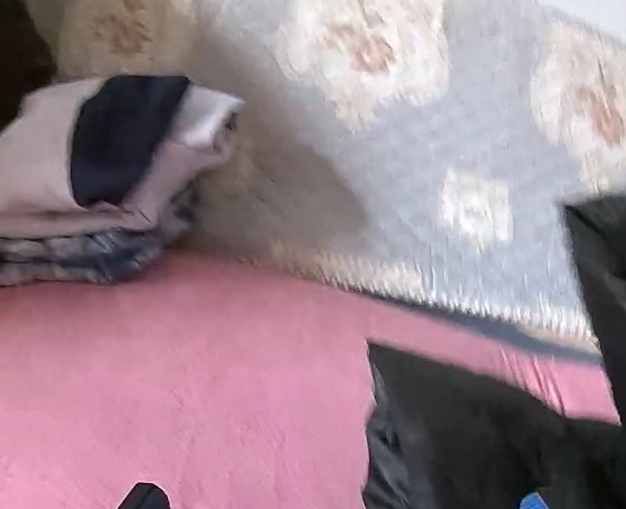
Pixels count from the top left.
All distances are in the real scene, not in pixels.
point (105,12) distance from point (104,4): 13 mm.
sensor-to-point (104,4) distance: 515 mm.
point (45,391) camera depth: 246 mm.
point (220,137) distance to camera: 415 mm.
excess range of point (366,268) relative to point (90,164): 145 mm.
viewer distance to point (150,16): 518 mm.
